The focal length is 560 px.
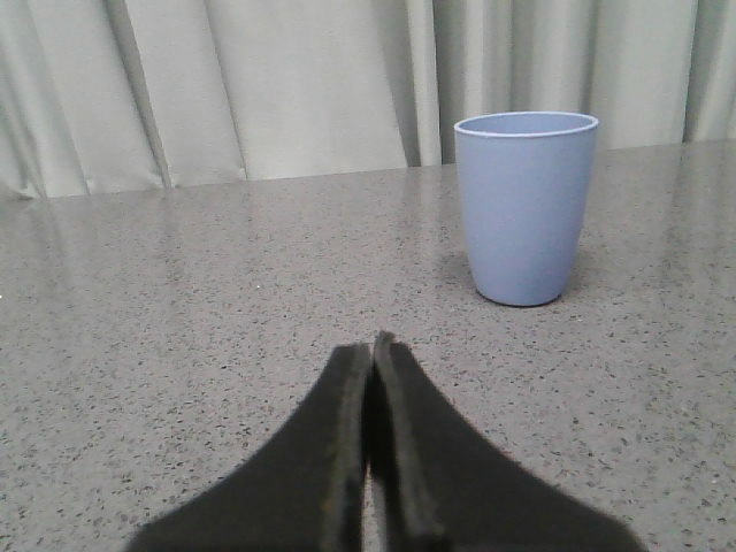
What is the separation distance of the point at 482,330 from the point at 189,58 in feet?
1.554

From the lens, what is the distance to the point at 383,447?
0.092 m

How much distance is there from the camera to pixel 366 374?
0.105m

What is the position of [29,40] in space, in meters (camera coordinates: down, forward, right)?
(-0.224, 0.606, -0.362)

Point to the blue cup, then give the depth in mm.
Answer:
[526,207], 303 mm

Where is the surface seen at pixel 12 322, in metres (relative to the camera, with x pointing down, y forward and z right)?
(0.047, 0.369, -0.231)

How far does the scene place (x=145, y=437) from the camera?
0.250 m

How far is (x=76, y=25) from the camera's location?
59.7 centimetres

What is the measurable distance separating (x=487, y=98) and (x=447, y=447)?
2.134 ft

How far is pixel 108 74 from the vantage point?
61.9 centimetres

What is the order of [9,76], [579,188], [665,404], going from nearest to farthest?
[665,404] < [579,188] < [9,76]

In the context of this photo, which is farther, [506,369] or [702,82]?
[702,82]

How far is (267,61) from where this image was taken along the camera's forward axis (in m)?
0.638

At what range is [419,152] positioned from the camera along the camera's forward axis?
702 millimetres

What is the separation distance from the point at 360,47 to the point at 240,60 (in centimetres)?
13.5

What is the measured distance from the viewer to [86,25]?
598 mm

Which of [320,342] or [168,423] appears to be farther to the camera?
[320,342]

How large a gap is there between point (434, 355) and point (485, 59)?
46.8 centimetres
